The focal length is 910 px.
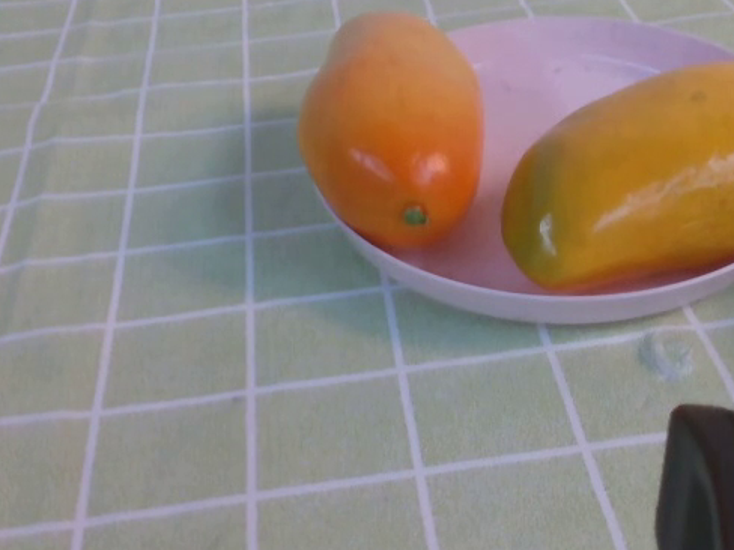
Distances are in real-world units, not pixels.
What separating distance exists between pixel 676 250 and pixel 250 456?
5.58 inches

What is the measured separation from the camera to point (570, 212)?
26.7 cm

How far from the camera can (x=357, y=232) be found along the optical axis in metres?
0.31

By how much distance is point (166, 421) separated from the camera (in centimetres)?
28.1

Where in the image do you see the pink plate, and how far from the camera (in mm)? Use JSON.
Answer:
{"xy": [561, 60], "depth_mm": 404}

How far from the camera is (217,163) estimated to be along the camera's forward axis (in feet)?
1.26

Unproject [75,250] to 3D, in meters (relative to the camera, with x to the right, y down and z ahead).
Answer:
(-0.110, -0.009, 0.349)

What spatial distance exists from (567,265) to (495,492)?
7.0cm

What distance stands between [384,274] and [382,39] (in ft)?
0.27

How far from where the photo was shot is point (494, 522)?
0.24 metres

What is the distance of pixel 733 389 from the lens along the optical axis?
0.27 meters

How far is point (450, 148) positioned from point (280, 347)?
85mm

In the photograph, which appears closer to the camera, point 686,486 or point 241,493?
point 686,486

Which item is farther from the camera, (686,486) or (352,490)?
(352,490)

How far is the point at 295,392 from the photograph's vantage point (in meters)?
0.28

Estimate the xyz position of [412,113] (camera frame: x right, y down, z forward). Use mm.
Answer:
(15, -52, 289)

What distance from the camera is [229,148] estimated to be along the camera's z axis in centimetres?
39.1

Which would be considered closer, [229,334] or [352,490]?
[352,490]
